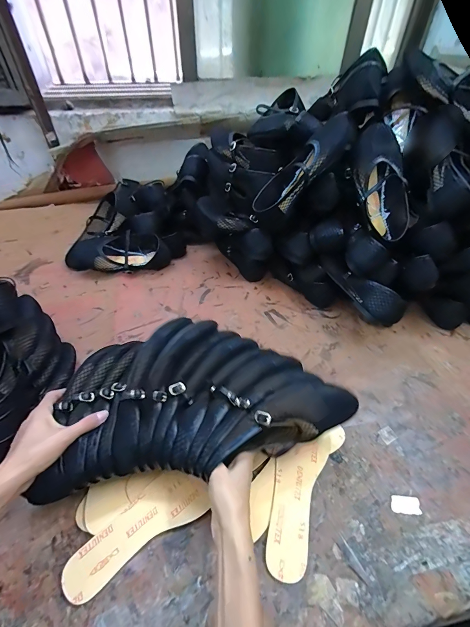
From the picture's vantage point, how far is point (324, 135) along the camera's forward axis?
56.7 centimetres

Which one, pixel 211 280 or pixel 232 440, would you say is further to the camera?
pixel 211 280

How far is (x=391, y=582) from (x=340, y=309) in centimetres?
46.5

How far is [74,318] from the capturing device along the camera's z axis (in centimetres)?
67.2

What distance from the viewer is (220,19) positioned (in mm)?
1294

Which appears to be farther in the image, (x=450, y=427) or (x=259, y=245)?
(x=259, y=245)

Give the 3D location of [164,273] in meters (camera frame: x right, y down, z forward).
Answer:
(-0.183, -0.102, 0.766)

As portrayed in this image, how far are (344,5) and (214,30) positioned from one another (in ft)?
1.806

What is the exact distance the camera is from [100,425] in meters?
0.402

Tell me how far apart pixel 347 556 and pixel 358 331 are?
0.393 meters

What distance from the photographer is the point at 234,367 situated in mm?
458

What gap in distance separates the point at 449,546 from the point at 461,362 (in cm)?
33.9

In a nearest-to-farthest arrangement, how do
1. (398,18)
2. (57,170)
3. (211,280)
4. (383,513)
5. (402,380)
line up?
(383,513) → (402,380) → (211,280) → (57,170) → (398,18)

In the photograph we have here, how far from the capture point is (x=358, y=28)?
0.946m

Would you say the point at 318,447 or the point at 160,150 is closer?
the point at 318,447

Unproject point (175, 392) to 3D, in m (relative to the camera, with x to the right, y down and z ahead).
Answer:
(-0.082, 0.108, 0.407)

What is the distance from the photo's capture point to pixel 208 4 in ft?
3.912

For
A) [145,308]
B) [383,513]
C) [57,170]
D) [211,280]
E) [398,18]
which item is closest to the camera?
[383,513]

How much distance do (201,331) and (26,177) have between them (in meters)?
0.979

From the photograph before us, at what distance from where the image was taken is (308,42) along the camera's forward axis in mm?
1182

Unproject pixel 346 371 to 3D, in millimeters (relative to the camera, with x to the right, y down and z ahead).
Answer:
(215, 111, 572)

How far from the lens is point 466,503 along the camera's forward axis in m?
0.423

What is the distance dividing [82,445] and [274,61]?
4.801 ft
